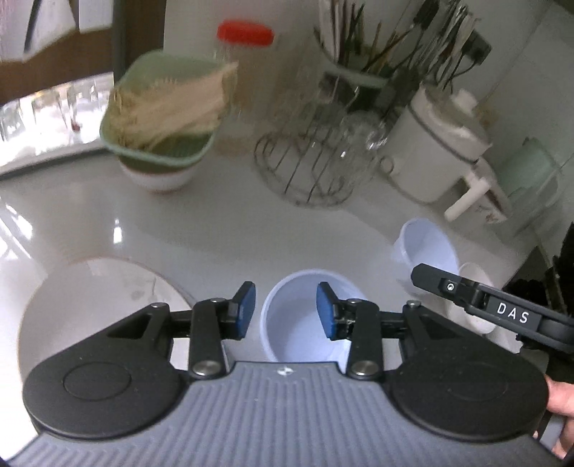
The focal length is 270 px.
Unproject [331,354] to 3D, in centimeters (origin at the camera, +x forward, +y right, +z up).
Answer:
(27.0, 4.9, -13.9)

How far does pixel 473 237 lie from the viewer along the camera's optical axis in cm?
48.7

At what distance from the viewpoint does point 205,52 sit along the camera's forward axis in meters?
0.375

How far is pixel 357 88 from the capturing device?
1.497 feet

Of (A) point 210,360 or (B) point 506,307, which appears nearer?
(A) point 210,360

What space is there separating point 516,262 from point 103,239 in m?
0.866

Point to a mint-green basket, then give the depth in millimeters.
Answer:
(173, 65), 251 millimeters

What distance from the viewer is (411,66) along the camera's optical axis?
0.469m

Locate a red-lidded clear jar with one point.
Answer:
(244, 90)

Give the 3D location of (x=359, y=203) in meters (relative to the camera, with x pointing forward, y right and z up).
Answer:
(0.419, 0.117, 0.039)

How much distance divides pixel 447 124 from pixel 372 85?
0.177 metres

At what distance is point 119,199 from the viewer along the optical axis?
293 millimetres

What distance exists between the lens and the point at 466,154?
364mm

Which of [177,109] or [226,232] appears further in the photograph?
[226,232]

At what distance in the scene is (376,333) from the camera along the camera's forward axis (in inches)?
3.09

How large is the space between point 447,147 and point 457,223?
0.671 ft

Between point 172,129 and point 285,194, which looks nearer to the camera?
point 172,129

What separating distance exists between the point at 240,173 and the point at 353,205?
0.584 feet

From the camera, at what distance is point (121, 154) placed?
24.4 centimetres
